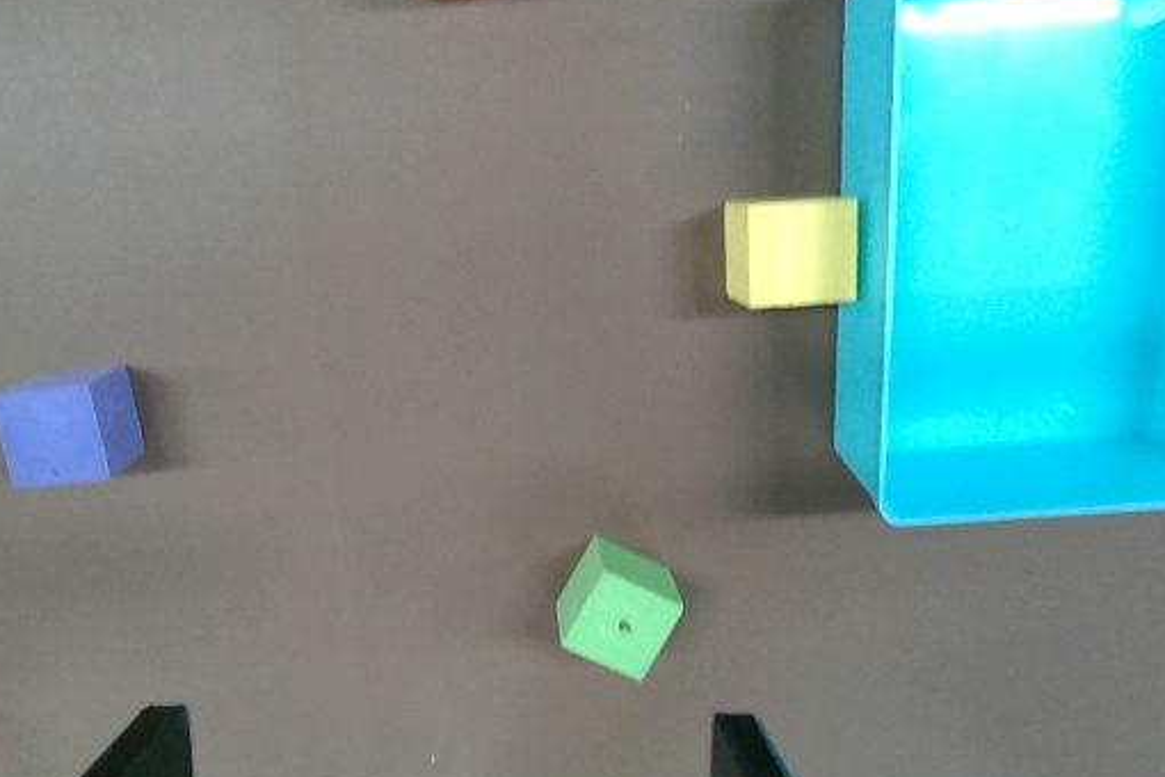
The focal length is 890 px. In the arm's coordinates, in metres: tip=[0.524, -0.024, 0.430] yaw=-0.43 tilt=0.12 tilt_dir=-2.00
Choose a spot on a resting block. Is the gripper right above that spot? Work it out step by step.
Resting block: at (620, 606)
Going straight down, the gripper lands at: (493, 348)
Offset right in the picture ≈ 0.080 m
Offset up in the picture ≈ -0.162 m
Picture right, in the arm's axes = (cos(yaw), sin(yaw)) = (cos(-0.43), sin(-0.43)) = (0.909, -0.417)
Picture up, in the arm's axes = (-sin(yaw), cos(yaw)) = (0.417, 0.909)
Move = offset right × picture right + offset up × picture up = 0.080 × (0.909, -0.417) + (-0.162) × (0.417, 0.909) = (0.005, -0.181) m
New position = tip + move = (0.524, -0.024) + (0.005, -0.181) = (0.529, -0.205) m
Length of the move = √(0.005² + (-0.181)²) = 0.181 m
Lined up (within 0.02 m)? 0.181 ≥ 0.02, so no
